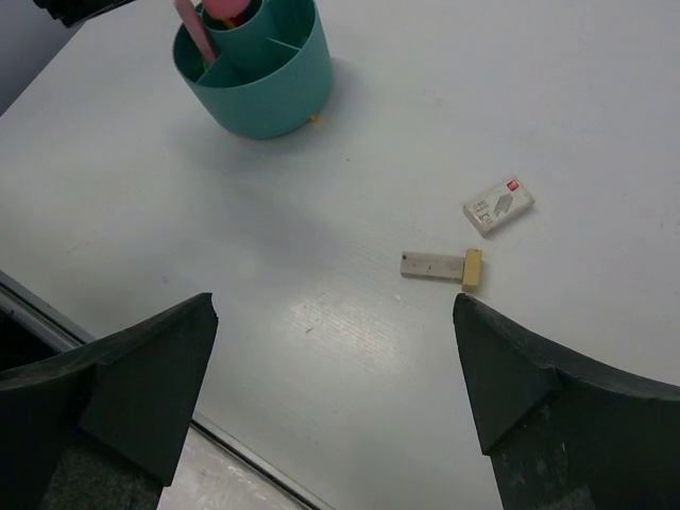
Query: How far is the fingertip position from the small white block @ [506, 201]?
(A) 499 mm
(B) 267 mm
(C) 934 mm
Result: (B)
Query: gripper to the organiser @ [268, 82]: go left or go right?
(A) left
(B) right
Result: (A)
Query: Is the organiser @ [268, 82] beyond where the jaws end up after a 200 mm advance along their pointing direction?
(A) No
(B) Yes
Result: (B)
